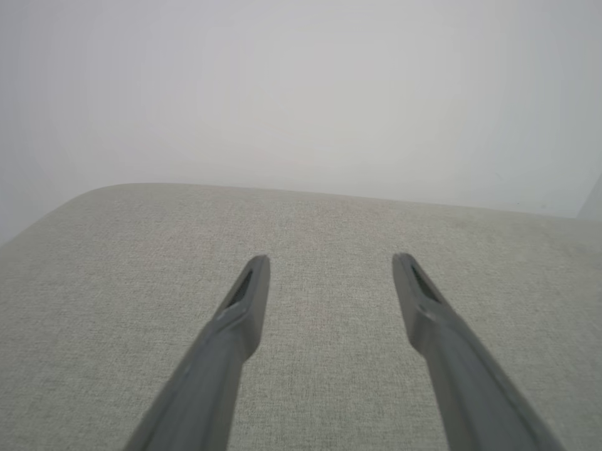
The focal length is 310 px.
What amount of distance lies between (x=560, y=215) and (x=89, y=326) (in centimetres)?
93.4

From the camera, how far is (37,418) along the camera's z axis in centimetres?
20.2

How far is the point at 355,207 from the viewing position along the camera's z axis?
1.499 ft

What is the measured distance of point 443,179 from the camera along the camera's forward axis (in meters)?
0.671

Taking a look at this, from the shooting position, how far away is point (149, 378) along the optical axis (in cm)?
22.3

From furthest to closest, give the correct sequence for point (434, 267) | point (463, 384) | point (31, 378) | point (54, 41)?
1. point (54, 41)
2. point (434, 267)
3. point (31, 378)
4. point (463, 384)

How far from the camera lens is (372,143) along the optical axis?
636mm

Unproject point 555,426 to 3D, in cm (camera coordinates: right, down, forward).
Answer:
(17.6, 14.1, 19.4)

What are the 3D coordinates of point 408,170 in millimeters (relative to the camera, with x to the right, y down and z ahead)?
(238, -124, 663)

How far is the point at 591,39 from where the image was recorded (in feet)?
1.691

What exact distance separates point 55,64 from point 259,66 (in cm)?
36.8

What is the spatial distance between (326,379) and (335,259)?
0.135 meters

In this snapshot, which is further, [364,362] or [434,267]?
[434,267]

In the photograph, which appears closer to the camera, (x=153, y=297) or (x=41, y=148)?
(x=153, y=297)

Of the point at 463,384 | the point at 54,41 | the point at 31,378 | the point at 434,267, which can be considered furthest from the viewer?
the point at 54,41

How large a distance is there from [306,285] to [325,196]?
224 mm

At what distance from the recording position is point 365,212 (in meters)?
0.441

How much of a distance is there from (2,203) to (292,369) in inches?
32.81

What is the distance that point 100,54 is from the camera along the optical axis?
0.566 m

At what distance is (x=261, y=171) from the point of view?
2.206 ft

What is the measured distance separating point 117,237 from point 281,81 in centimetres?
39.2

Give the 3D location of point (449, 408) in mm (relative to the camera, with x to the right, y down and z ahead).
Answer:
(31, 39, 62)

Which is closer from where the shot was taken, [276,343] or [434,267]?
[276,343]
